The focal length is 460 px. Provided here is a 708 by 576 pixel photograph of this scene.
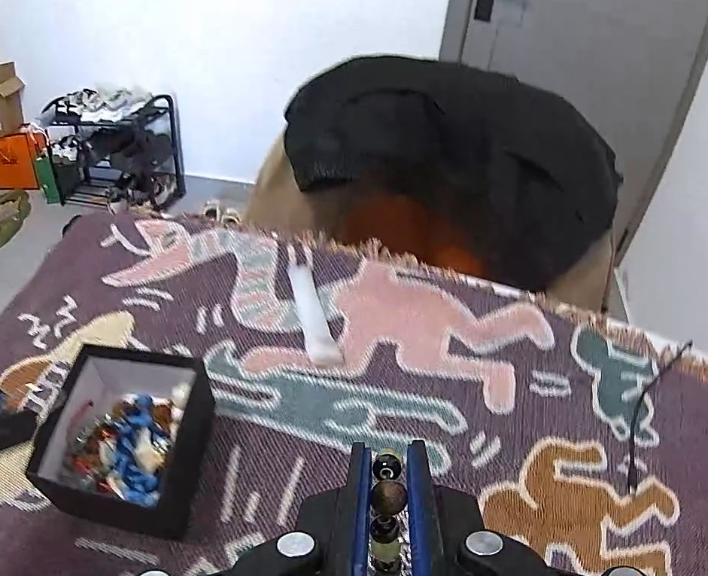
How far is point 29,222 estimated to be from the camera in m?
1.839

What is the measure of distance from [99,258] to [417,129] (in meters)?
0.425

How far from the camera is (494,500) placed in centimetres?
30.2

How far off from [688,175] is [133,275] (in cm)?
158.4

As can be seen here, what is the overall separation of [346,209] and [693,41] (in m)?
1.451

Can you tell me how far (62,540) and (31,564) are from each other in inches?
1.35

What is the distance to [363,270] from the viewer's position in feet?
1.511

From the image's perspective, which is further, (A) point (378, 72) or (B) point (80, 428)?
(A) point (378, 72)

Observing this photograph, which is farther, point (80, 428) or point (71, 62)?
point (71, 62)

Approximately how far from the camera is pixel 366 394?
0.371 metres

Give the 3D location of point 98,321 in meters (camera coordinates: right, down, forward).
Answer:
(-0.255, 0.027, 0.411)

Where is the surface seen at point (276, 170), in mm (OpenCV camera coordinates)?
(-108, -163, 622)

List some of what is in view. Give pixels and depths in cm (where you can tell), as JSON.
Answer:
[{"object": "beaded bracelet", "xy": [387, 497]}, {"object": "table", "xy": [572, 398], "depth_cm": 37.8}, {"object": "black jewelry box", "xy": [124, 440], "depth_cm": 28.6}]

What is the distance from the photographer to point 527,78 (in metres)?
1.388

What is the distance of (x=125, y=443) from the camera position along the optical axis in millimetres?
284

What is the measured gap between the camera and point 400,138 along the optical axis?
57.9 cm

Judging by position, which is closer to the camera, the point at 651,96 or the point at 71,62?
the point at 651,96

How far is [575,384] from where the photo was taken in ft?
1.280
